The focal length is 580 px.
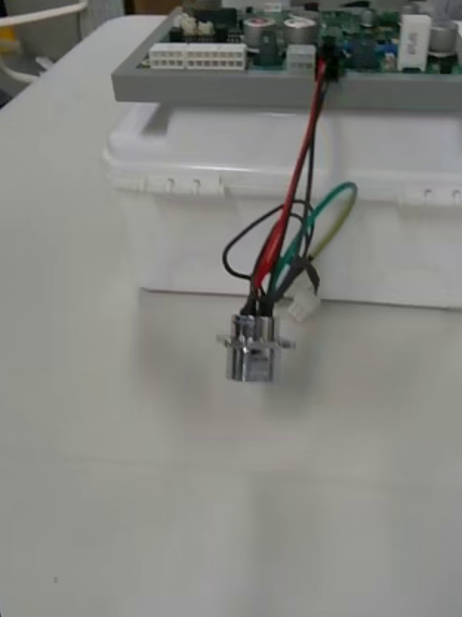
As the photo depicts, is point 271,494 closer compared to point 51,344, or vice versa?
point 271,494

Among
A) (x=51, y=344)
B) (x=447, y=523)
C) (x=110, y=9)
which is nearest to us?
(x=447, y=523)

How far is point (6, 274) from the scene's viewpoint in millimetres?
429

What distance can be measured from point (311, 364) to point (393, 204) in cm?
10.4

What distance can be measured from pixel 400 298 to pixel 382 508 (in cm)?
15.5

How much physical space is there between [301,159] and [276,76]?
4.4cm

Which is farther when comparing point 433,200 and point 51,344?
point 51,344

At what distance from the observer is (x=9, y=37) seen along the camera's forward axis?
136.7 cm

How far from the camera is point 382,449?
29.2 centimetres

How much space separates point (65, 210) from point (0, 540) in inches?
11.96

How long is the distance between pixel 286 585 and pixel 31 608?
4.10 inches

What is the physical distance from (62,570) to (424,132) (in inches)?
10.82

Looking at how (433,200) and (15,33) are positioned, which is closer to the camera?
(433,200)

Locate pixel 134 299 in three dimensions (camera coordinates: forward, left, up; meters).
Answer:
(0.400, 0.065, 0.006)

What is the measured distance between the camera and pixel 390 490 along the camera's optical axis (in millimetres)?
273

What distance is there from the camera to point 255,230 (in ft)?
1.171

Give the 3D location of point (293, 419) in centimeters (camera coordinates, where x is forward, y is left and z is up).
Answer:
(31.1, -3.4, -6.0)

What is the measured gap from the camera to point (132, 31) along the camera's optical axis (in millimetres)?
953

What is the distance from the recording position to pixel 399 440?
29.5 cm

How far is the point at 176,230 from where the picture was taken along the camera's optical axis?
369mm

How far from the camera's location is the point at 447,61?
1.007ft

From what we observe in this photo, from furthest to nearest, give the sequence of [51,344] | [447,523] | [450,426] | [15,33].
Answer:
[15,33], [51,344], [450,426], [447,523]

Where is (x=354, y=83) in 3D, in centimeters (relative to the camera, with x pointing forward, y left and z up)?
(29.3, -6.3, 11.5)
